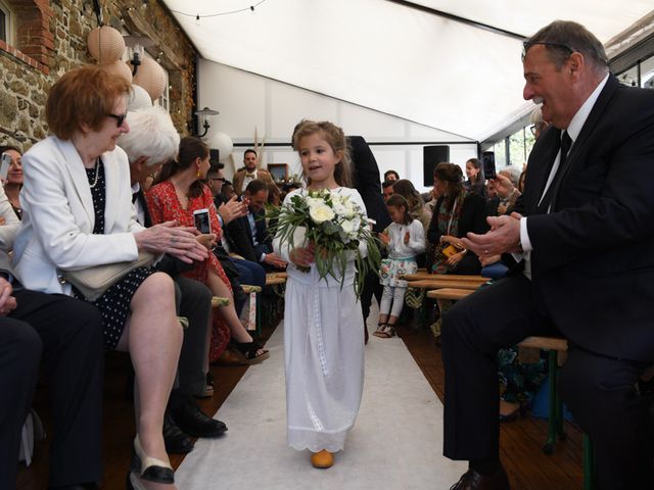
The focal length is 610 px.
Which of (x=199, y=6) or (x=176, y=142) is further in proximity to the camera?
(x=199, y=6)

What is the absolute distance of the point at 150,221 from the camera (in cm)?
304

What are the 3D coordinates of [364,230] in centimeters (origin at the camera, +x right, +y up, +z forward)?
(15, 6, 246)

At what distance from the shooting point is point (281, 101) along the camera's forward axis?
14.5 m

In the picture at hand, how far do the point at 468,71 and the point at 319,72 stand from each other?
379 centimetres

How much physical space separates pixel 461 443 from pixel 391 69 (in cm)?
1006

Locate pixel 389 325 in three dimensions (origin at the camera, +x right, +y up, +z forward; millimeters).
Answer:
(567, -724, 5512)

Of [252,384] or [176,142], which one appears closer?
[176,142]

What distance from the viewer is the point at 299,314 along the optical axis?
2521mm

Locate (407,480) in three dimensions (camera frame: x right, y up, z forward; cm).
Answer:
(29, -86, 222)

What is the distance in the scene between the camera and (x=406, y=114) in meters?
14.4

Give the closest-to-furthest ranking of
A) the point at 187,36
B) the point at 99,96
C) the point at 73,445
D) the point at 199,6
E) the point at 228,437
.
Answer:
the point at 73,445 → the point at 99,96 → the point at 228,437 → the point at 199,6 → the point at 187,36

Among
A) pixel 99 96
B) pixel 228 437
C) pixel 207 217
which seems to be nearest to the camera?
pixel 99 96

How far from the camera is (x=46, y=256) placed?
6.56 ft

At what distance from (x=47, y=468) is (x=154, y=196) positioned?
1.51 meters

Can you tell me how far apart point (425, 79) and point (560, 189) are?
972cm

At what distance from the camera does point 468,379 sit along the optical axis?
2012 mm

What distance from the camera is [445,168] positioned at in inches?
215

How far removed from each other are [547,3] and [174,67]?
7.53m

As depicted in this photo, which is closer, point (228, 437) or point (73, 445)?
point (73, 445)

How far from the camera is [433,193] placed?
786cm

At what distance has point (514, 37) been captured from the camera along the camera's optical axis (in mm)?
8227

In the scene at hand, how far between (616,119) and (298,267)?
1.27 m
